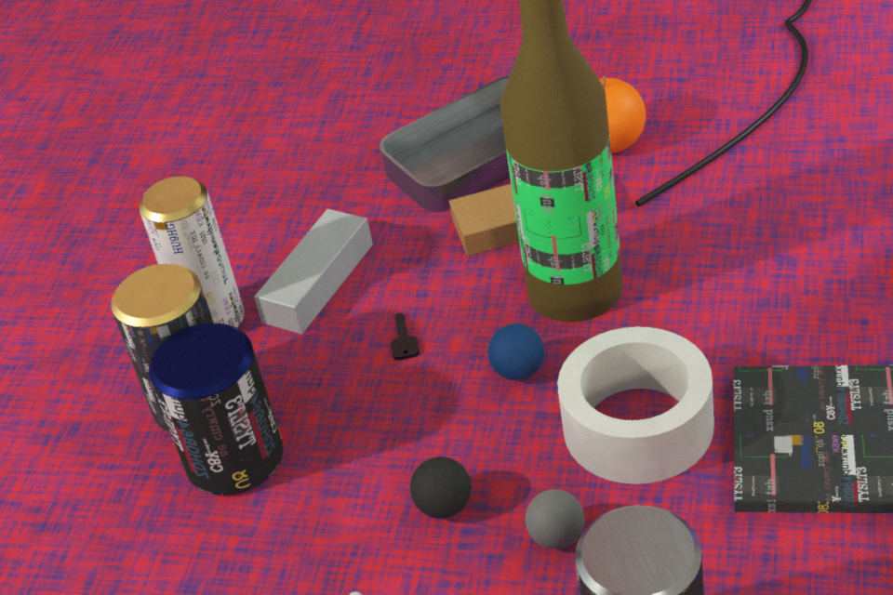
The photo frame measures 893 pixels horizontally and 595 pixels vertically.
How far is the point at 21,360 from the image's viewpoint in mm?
1301

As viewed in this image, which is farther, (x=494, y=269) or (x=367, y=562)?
(x=494, y=269)

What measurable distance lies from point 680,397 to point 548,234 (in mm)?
154

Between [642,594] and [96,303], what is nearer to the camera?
[642,594]

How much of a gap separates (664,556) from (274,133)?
2.271 feet

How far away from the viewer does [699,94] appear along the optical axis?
1.44 m

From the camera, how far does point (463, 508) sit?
1.11 m

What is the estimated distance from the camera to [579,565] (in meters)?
0.94

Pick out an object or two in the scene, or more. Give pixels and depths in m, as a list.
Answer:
- block (313, 271): 1.285 m

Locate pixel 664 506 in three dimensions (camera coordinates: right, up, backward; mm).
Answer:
(150, -143, -1098)

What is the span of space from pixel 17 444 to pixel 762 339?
0.57 m

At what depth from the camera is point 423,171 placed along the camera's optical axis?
1.41m

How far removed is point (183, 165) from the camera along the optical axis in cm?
146.6

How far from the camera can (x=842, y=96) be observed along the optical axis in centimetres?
140.5

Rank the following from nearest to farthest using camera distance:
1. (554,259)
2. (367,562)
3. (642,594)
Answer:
1. (642,594)
2. (367,562)
3. (554,259)

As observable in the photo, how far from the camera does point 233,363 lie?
1.10 m

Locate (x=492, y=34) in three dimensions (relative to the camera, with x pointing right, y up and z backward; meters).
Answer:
(0.045, 0.255, -1.553)

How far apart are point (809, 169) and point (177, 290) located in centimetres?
54.2
